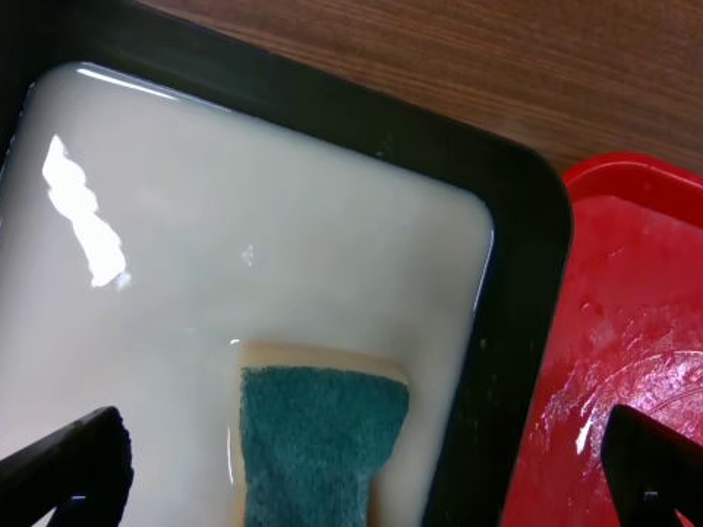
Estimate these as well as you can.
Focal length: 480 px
Question: What's the depth to the surface at [283, 212]? Measure in cm.
Answer: approx. 17.1 cm

Question: Compared with the surface at [574, 472], is the surface at [170, 85] closer to the camera? Write 1 for yes and 0 for no.
Answer: 1

Question: Range to the surface at [347, 46]? Measure in cm.
Answer: approx. 18.1 cm

Question: How much is the distance from the surface at [274, 233] to the surface at [508, 76]? Measure in cm.
Answer: approx. 11.5 cm

Question: From the viewpoint of this shot, is the surface at [508, 76] under 39 cm away? Write 1 for yes and 0 for no.
Answer: 1

Question: Find the distance between the surface at [441, 268] and the camera. Measure in cm.
Answer: approx. 18.0 cm

